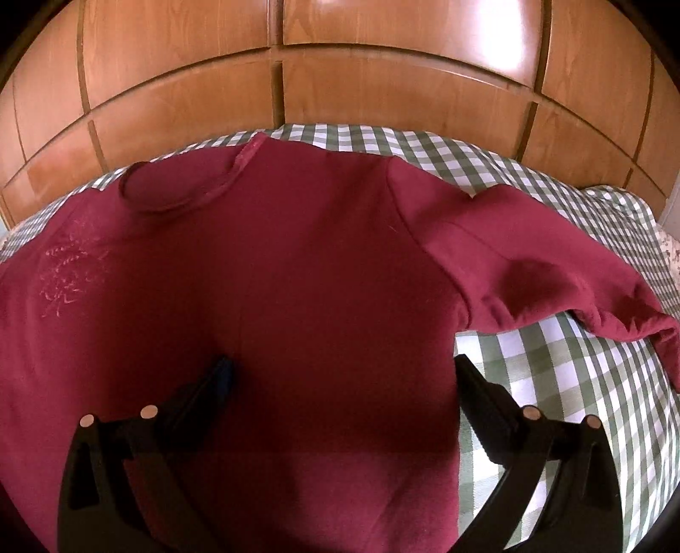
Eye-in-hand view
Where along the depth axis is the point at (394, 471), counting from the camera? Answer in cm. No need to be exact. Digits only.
8
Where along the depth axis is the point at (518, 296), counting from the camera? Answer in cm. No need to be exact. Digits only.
14
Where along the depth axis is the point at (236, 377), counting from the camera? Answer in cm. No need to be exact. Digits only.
11
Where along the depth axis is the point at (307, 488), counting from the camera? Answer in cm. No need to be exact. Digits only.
8
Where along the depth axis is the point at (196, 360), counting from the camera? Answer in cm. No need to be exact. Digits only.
12
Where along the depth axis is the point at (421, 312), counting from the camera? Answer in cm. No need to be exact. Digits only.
13
